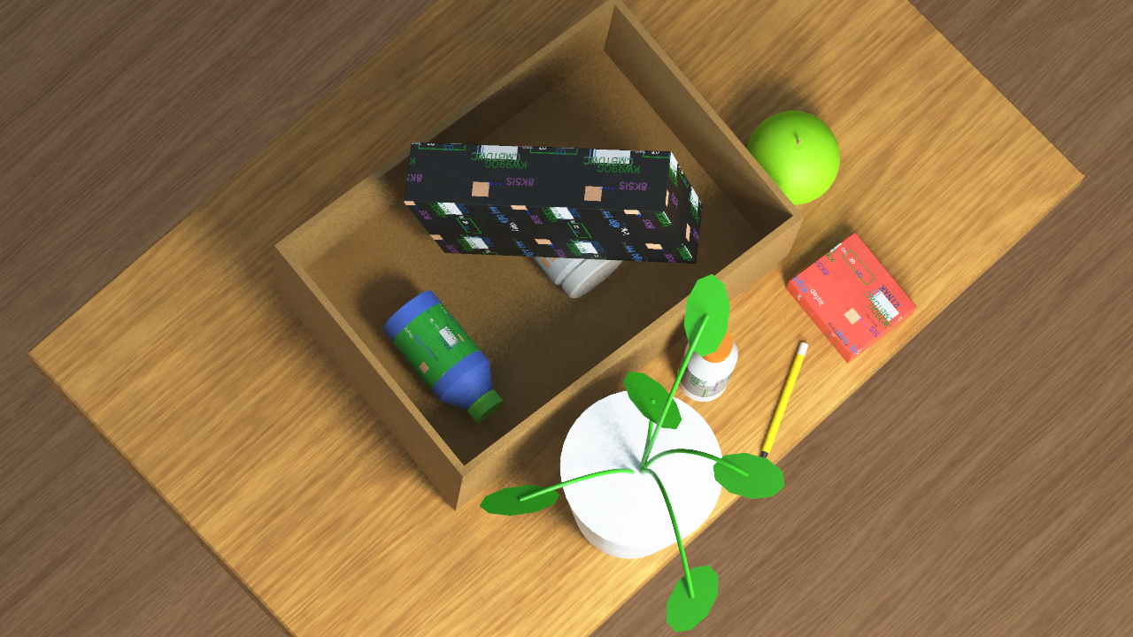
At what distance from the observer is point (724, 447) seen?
3.780m

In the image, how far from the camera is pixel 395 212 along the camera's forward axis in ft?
12.518

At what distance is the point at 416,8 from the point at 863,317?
1.215m

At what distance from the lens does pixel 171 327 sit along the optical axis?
3.772 meters

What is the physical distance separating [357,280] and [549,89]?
0.822ft

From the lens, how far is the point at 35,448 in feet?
15.401

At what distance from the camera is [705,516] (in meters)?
3.631

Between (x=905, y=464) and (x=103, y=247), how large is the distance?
0.926 m

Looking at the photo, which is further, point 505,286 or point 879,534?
point 879,534

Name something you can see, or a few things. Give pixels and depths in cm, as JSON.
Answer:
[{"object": "box", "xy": [851, 297], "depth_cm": 380.1}]

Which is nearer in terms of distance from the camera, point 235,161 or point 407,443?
point 407,443

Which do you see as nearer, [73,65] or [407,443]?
[407,443]

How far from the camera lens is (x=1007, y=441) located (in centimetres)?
478.2

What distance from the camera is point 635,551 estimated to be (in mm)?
3660

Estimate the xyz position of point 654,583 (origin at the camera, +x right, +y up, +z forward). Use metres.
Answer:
(0.097, -0.291, 4.704)

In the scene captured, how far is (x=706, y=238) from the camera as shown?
12.569 feet

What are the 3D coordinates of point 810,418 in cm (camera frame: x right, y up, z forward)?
(21.6, -8.8, 379.4)

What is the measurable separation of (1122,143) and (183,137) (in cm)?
107.0
